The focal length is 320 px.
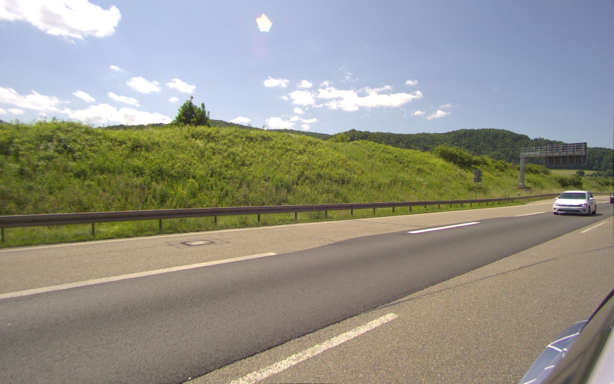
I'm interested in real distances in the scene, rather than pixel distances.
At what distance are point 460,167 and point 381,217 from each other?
126 ft

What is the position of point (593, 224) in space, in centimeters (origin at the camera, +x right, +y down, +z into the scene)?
(1239, 149, 1352)

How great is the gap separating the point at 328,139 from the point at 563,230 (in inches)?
1033

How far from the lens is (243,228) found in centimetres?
1219

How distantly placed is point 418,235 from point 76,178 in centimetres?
1353

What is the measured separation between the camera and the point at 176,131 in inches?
824

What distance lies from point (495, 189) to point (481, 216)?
34553 millimetres

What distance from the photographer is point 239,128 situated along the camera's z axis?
24304 mm

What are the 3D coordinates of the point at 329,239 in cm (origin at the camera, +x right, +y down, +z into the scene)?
(79, 145, 944)

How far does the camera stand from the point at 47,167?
42.7 feet

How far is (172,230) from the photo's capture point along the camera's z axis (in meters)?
10.8

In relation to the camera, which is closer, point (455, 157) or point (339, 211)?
point (339, 211)

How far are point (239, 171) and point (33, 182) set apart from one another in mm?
9033

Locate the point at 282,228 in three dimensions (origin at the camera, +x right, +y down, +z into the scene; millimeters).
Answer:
(-749, 1459, 11835)

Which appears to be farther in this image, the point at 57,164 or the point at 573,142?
the point at 573,142

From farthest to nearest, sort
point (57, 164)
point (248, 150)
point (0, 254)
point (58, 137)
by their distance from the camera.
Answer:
point (248, 150) → point (58, 137) → point (57, 164) → point (0, 254)

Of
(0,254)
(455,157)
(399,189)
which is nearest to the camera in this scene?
(0,254)

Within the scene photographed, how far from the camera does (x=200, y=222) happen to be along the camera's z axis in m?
11.8

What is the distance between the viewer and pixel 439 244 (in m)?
8.49

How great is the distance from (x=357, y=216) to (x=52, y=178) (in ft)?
44.6

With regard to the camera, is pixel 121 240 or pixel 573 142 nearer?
pixel 121 240

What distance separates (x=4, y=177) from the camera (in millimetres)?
11574

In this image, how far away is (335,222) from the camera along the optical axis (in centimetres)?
1427
